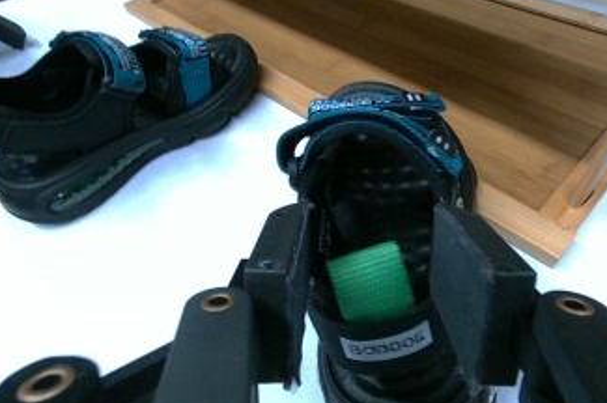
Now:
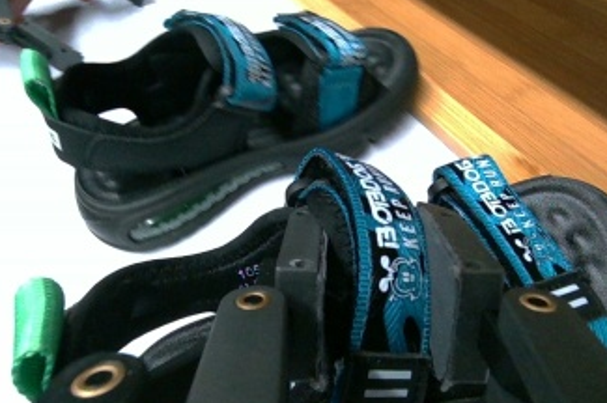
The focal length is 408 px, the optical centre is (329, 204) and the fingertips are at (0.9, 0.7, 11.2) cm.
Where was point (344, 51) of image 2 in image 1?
[191, 46]
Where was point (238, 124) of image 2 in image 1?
[122, 106]
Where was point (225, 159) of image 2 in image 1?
[118, 138]
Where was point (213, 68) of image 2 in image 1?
[94, 65]
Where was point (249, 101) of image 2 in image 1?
[126, 85]
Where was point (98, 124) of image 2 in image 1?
[10, 113]
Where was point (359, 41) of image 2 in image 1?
[204, 41]
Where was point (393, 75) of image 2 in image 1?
[235, 63]
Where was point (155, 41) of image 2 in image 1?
[46, 58]
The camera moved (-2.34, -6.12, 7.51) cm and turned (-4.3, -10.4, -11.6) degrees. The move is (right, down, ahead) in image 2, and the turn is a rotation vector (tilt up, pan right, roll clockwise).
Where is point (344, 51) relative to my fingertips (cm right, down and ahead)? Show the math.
Same point in image 1: (191, 46)
Lens distortion: small
Without the rotation = (191, 46) rotated by (4.3, 10.4, 11.6) degrees = (303, -1)
Shift in y = -1 - 51 = -52 px
Pixels from centre = -1 - 204 = -205 px
Depth = (focal length · move down - pixels from centre · move ahead) / shift = (408 · (-6.12) - (-205) · 7.51) / (-52) = (-2496.96 - (-1539.55)) / (-52) = -957.41 / (-52) = 18.4 cm
Right of the camera = (x - centre x) · depth / focal length = (344 - 329) · 18.4 / 408 = 0.7 cm
Down from the camera = (y - centre y) · depth / focal length = (51 - 204) · 18.4 / 408 = -6.9 cm
Offset = (right, down, depth) - fingertips = (0.7, -6.9, 18.4) - (0.9, 0.7, 11.2) = (-0.2, -7.6, 7.2) cm
If I closed now, would that point be between the fingertips? no
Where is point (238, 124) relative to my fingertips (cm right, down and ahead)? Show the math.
Same point in image 1: (122, 106)
Lens distortion: small
Without the rotation = (122, 106) rotated by (4.3, 10.4, 11.6) degrees = (229, 50)
Shift in y = 50 - 124 = -74 px
Pixels from centre = 50 - 204 = -154 px
Depth = (focal length · move down - pixels from centre · move ahead) / shift = (408 · (-6.12) - (-154) · 7.51) / (-74) = (-2496.96 - (-1156.54)) / (-74) = -1340.42 / (-74) = 18.1 cm
Right of the camera = (x - centre x) · depth / focal length = (238 - 329) · 18.1 / 408 = -4.0 cm
Down from the camera = (y - centre y) · depth / focal length = (124 - 204) · 18.1 / 408 = -3.5 cm
Offset = (right, down, depth) - fingertips = (-4.0, -3.5, 18.1) - (0.9, 0.7, 11.2) = (-4.9, -4.2, 6.9) cm
If I closed now, would that point be between the fingertips? no
